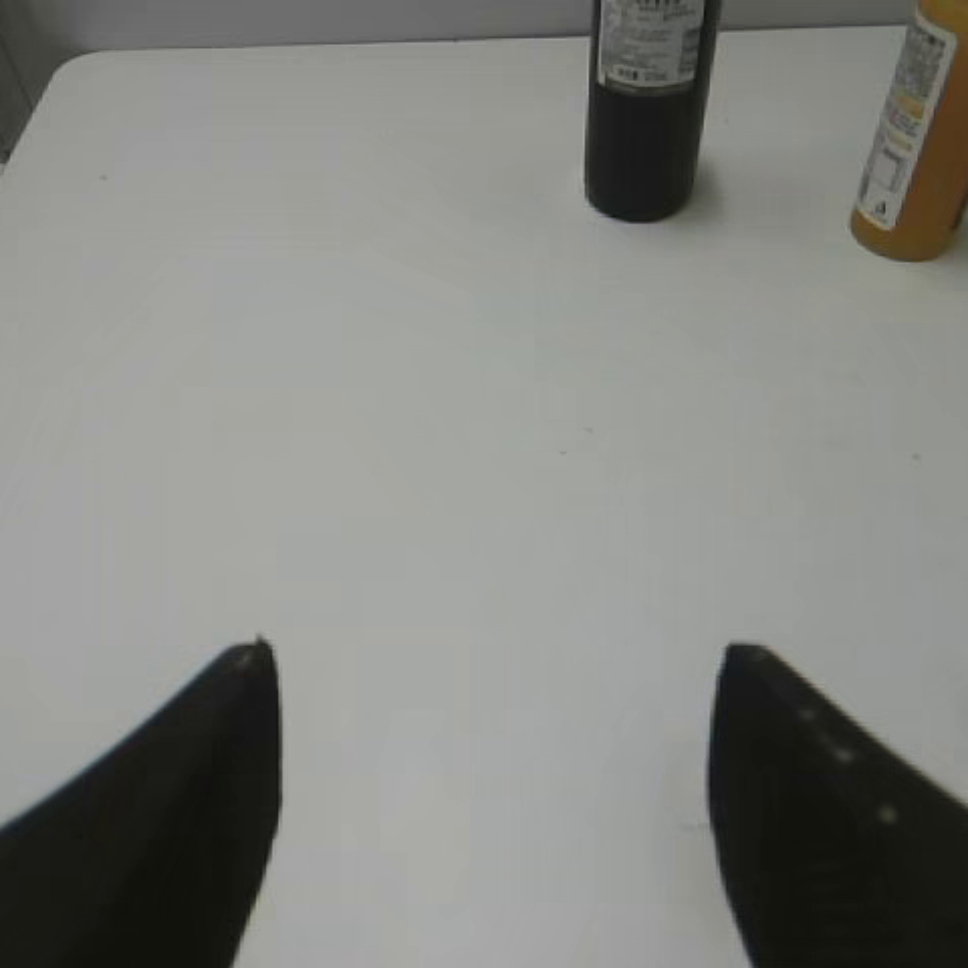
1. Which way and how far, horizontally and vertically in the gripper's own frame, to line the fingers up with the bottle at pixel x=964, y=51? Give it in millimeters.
185 mm right, then 84 mm up.
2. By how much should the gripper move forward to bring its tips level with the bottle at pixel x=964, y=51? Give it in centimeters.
31.6 cm.
